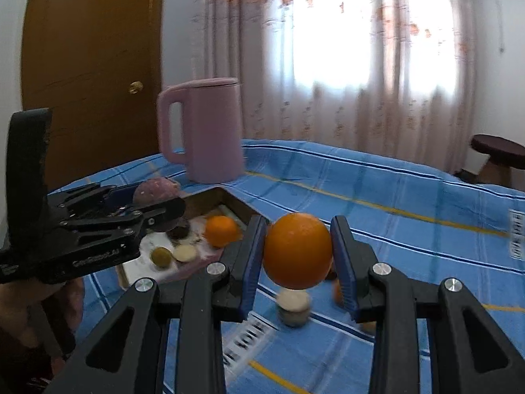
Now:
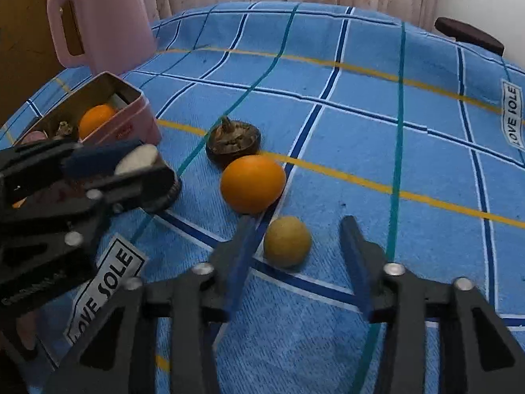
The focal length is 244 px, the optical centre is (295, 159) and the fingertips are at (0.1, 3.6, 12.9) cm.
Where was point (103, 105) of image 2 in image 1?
[224, 217]
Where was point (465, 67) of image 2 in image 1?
[483, 205]
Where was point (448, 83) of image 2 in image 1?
[470, 220]
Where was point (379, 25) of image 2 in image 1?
[425, 178]
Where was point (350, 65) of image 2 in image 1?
[404, 211]
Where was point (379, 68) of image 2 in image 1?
[423, 213]
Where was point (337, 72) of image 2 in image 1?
[395, 216]
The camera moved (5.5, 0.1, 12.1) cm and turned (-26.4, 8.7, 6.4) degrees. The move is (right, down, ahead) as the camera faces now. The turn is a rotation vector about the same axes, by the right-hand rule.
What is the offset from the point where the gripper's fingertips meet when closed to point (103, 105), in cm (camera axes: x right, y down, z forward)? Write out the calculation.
In image 1: (224, 217)
Lens distortion: too large to triangulate
Depth by eye ≈ 18.7 cm
Right of the camera ≈ -19.7 cm
Down from the camera ≈ -5.4 cm
From the fingertips = (right, down, depth) - fingertips = (-19.7, -5.4, 18.7) - (0.1, 3.6, 12.9) = (-19.8, -9.0, 5.8) cm
If I closed now, would that point be between the fingertips? no
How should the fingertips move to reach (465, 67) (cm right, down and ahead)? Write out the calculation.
In image 1: (483, 205)
Lens distortion: too large to triangulate
Depth by eye ≈ 22.5 cm
Right of the camera ≈ 20.4 cm
Down from the camera ≈ -11.0 cm
From the fingertips = (right, down, depth) - fingertips = (20.4, -11.0, 22.5) - (0.1, 3.6, 12.9) = (20.3, -14.6, 9.6) cm
If I closed now, would that point be between the fingertips? no
